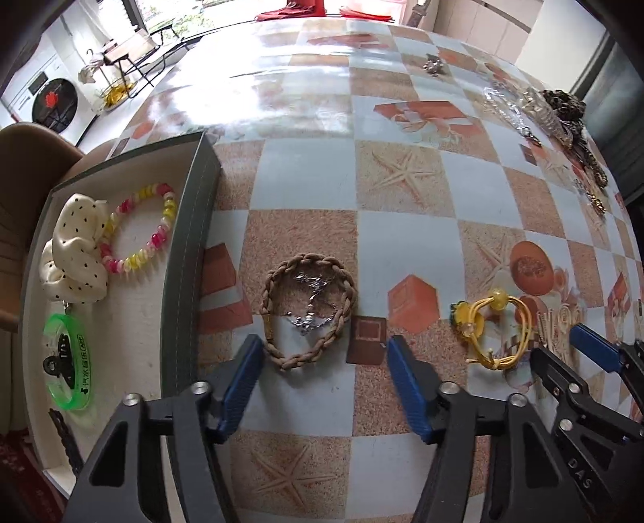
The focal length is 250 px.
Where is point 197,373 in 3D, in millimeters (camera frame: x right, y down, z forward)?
(-72, 56, 118)

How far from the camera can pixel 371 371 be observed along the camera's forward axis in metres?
0.120

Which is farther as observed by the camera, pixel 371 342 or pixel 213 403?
pixel 371 342

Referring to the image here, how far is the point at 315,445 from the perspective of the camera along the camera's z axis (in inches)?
4.27

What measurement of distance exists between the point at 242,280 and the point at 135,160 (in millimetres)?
128

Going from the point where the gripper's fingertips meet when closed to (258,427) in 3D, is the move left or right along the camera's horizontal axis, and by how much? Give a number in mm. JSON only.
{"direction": "left", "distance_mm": 35}

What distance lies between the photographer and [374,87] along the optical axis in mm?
185

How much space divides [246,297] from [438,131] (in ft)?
0.642

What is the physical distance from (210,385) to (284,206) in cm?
10.9

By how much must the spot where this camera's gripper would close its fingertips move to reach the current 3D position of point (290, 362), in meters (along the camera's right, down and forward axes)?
(-0.017, 0.008, -0.014)

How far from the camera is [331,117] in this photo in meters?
0.170

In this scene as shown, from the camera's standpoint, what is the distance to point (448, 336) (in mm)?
124

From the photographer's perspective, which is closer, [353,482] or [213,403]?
[213,403]

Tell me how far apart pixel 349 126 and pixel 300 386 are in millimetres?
182

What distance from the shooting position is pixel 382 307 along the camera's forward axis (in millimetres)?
129

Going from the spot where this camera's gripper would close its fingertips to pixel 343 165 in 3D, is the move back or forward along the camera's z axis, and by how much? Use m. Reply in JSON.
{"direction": "forward", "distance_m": 0.025}

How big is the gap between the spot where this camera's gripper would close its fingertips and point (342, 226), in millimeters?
65

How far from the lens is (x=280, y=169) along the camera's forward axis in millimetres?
155

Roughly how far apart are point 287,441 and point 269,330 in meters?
0.062

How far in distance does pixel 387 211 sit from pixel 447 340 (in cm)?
8.4

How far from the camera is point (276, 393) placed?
0.384 ft

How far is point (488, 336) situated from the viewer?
0.123 metres

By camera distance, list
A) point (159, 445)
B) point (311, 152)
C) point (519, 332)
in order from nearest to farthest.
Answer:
point (159, 445)
point (519, 332)
point (311, 152)

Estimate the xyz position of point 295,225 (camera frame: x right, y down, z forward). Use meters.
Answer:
(-0.017, -0.029, 0.143)

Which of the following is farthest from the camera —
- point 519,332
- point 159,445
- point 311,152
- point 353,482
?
point 311,152

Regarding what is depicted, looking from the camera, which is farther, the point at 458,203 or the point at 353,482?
the point at 458,203

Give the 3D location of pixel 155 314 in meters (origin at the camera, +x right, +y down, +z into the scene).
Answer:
(-0.102, 0.024, 0.123)
